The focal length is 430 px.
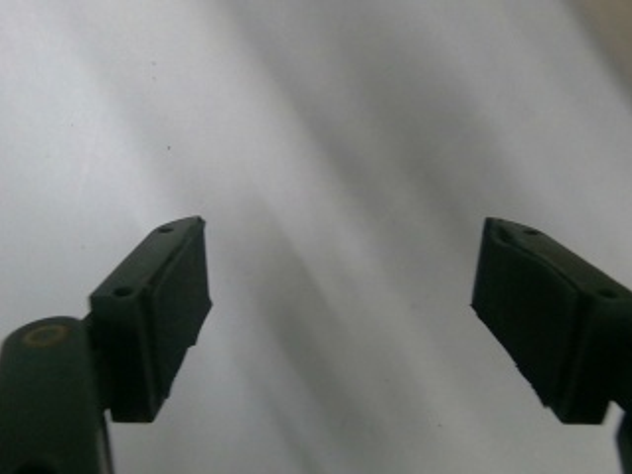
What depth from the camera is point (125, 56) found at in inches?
5.51

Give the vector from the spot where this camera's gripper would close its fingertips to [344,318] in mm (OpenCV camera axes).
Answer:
(3, 19, 32)

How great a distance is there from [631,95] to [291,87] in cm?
12.4

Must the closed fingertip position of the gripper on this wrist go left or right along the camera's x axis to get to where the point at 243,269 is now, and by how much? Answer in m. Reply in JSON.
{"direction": "left", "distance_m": 0.030}

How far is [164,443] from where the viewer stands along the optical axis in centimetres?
13.7

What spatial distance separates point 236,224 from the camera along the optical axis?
0.466ft

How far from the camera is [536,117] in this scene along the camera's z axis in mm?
154

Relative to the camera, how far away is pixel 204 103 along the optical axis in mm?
142

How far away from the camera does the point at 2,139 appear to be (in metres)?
0.135

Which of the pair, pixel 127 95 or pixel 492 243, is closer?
pixel 492 243

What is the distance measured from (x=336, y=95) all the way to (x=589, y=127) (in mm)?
92

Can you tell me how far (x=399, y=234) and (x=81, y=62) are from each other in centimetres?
12.0

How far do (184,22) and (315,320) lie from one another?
0.359ft

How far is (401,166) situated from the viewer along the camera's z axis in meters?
0.149

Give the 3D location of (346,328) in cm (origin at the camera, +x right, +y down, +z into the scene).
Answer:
(1.0, 3.1, 14.5)

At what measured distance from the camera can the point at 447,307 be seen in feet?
0.487

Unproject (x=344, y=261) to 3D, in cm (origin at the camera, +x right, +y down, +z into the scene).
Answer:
(1.0, 0.8, 14.6)

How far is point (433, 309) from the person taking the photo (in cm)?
14.8

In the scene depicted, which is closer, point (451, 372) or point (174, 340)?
point (174, 340)

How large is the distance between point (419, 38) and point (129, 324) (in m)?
0.135

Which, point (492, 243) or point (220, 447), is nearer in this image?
point (492, 243)

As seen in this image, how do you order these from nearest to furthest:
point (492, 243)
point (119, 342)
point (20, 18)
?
point (119, 342) < point (492, 243) < point (20, 18)

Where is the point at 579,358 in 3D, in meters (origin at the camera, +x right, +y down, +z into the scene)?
(0.044, 0.021, 0.073)

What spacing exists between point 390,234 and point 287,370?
5.7 cm

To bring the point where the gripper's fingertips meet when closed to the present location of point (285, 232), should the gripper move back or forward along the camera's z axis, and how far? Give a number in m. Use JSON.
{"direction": "forward", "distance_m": 0.031}

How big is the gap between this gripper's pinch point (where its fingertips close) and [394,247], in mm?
41

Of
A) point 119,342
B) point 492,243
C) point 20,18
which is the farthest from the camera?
point 20,18
